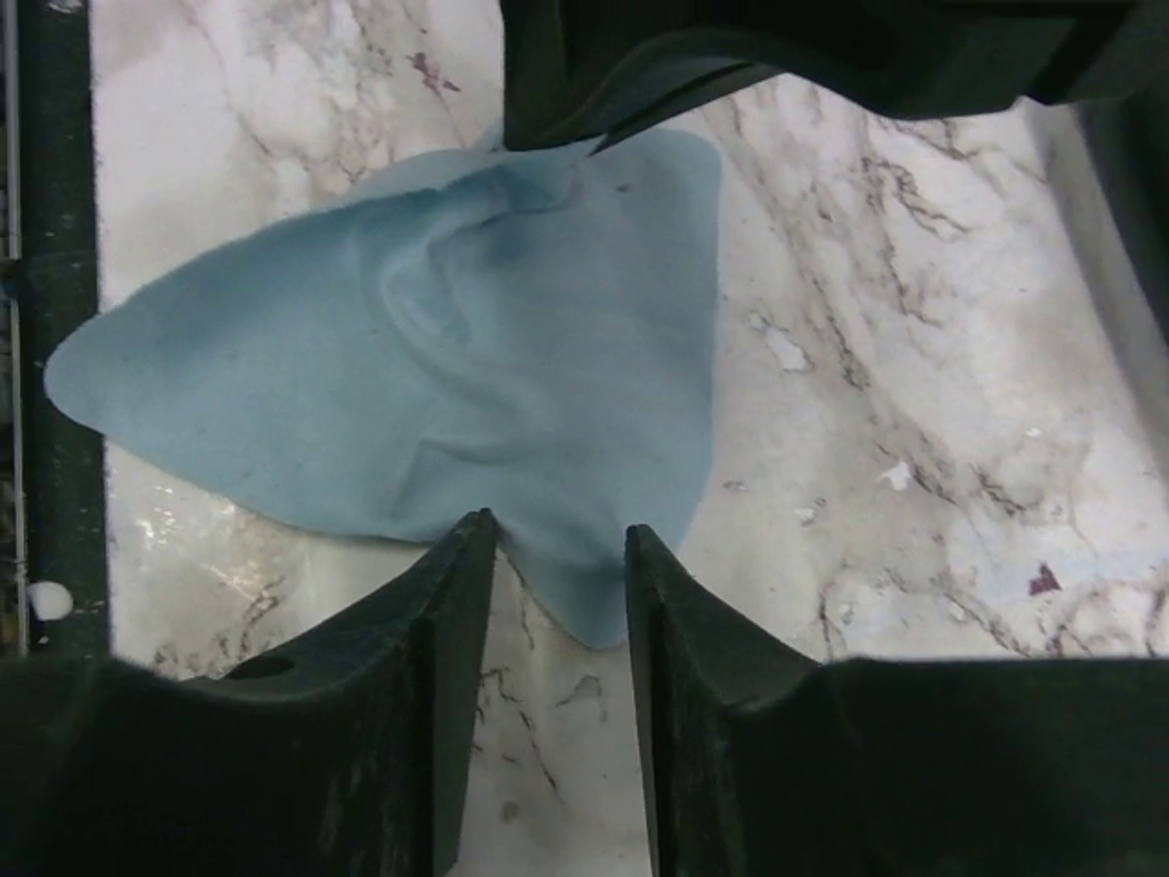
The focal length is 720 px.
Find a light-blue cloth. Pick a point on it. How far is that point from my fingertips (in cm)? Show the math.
Where the fingertips would meet: pixel (562, 537), depth ≈ 14.9 cm
Light-blue cloth: pixel (477, 333), depth ≈ 16.4 cm
Forward = object depth − fingertip depth = 16.4 − 14.9 = 1.5 cm
Right of the fingertips ≈ -2.0 cm
Down from the fingertips ≈ -4.5 cm
Distance = √(forward² + right² + down²) = √(1.5² + (-2.0)² + (-4.5)²) = 5.1 cm
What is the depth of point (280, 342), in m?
0.153
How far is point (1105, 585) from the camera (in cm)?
18.1
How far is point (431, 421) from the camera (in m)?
0.157
